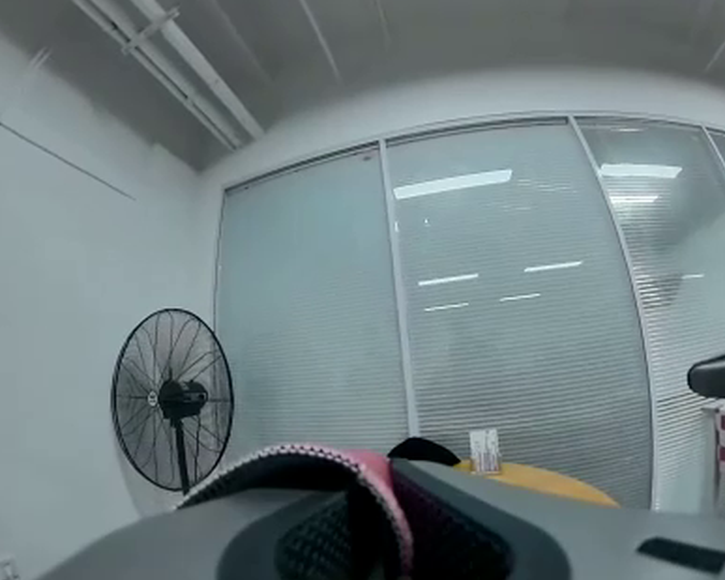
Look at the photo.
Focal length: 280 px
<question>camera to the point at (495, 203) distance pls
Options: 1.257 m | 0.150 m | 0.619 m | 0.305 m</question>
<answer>1.257 m</answer>
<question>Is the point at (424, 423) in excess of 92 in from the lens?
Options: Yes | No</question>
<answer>No</answer>
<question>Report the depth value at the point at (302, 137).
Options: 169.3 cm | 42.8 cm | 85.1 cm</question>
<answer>169.3 cm</answer>
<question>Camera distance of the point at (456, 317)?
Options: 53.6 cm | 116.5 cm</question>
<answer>116.5 cm</answer>
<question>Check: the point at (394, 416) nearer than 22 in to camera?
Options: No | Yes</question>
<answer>No</answer>
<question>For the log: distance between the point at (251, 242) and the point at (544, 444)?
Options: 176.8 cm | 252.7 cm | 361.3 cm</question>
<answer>176.8 cm</answer>
